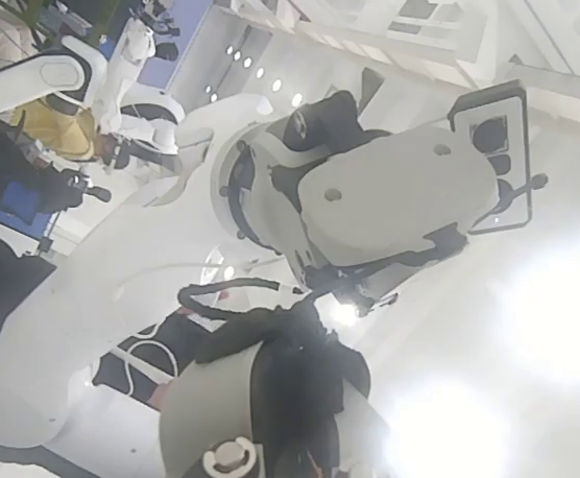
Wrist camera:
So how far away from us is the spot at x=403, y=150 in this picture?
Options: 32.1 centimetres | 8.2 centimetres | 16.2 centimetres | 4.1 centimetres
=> 16.2 centimetres
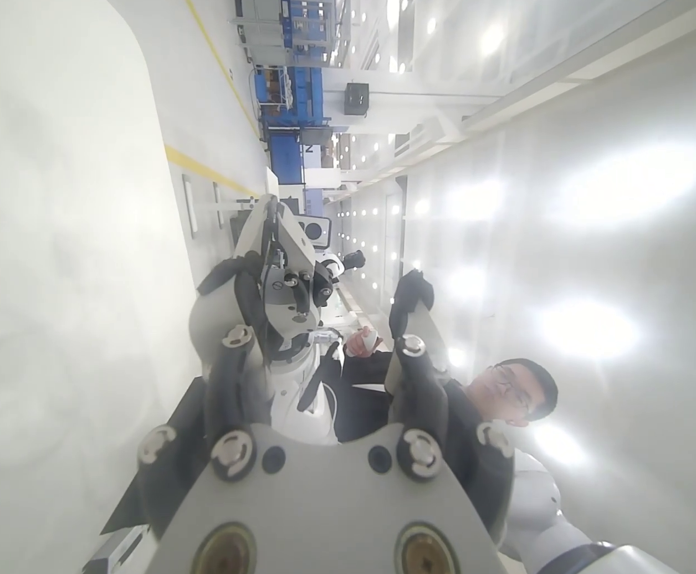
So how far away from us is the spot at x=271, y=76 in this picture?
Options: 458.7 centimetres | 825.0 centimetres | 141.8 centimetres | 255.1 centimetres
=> 458.7 centimetres
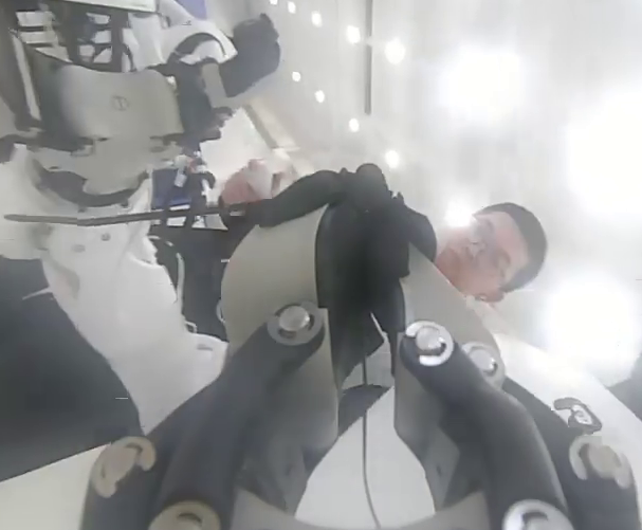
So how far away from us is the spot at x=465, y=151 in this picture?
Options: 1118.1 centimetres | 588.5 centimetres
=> 588.5 centimetres
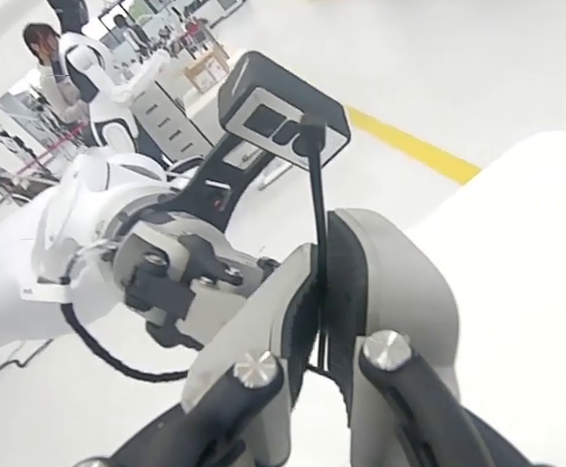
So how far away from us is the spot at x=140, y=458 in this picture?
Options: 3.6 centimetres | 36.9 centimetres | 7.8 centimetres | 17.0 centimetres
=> 7.8 centimetres
